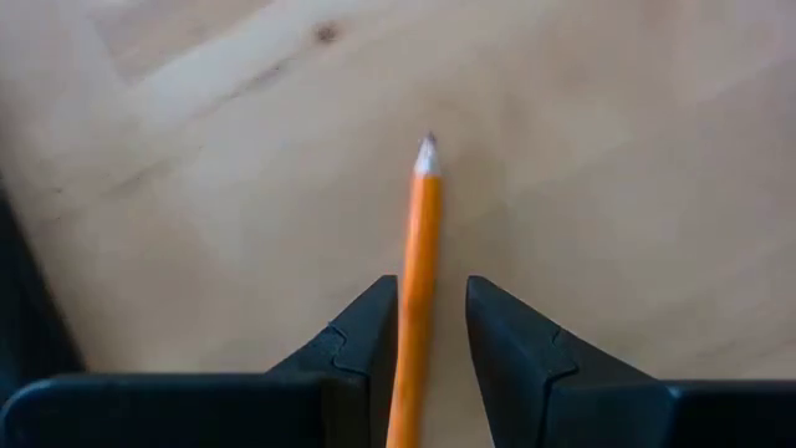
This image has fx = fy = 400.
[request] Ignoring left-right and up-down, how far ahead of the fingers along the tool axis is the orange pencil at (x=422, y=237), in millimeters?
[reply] approx. 9 mm
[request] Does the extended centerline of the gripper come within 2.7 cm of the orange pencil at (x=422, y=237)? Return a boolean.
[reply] true
